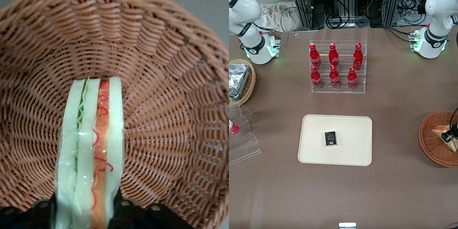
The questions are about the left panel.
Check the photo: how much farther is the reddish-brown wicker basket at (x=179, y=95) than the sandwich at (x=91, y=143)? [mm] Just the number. 60
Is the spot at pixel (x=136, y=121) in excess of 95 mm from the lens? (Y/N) Y
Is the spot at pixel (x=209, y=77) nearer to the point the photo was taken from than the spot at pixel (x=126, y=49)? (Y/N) Y
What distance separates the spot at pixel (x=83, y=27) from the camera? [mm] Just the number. 177
